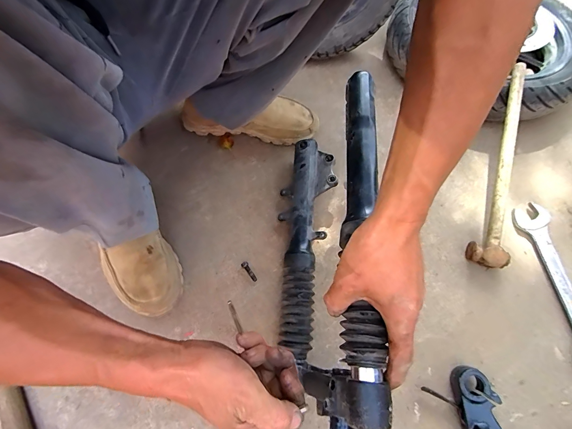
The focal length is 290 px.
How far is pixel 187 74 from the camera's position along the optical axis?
14.51 inches

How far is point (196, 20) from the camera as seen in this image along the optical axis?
29.9cm

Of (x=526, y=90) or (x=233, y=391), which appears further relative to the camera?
(x=526, y=90)

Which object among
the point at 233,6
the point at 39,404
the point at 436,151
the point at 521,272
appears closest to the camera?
the point at 436,151

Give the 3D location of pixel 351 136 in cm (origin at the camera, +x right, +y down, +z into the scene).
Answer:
(8.4, -9.9, 37.4)

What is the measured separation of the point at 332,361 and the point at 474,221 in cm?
36.2

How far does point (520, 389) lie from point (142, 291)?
58.0 centimetres

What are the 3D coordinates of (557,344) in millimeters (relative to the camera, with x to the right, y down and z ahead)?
(419, 200, 453)

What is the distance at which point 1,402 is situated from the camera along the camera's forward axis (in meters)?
0.392

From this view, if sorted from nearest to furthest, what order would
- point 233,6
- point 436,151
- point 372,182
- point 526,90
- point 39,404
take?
1. point 436,151
2. point 233,6
3. point 372,182
4. point 39,404
5. point 526,90

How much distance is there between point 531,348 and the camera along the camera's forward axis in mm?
451

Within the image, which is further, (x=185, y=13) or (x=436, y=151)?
(x=185, y=13)

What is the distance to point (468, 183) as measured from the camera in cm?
58.0

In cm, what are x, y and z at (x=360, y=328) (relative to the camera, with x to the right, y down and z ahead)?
(7.0, 10.8, 27.6)

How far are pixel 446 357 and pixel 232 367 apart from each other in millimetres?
371

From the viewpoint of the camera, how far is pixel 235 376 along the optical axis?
237mm

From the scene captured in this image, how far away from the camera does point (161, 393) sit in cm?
24.2

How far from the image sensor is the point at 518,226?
0.538 meters

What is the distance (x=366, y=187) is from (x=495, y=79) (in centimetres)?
15.9

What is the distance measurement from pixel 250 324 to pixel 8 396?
1.098 ft

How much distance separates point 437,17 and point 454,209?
1.395 ft

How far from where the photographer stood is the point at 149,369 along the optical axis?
23.3 cm

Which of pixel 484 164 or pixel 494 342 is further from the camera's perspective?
pixel 484 164
